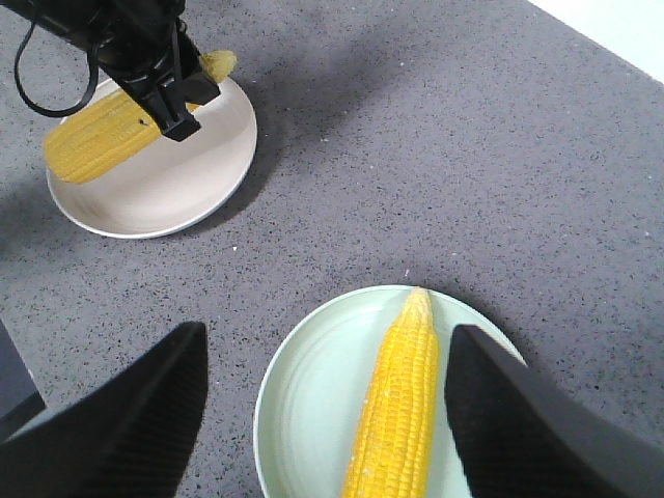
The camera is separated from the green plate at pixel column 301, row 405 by 0.37 meters.
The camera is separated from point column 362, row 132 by 0.49 meters.
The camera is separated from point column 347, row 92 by 0.51 meters.
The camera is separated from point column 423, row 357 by 0.35 meters.
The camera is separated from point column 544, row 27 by 0.52 meters.
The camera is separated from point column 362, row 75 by 0.52 meters.
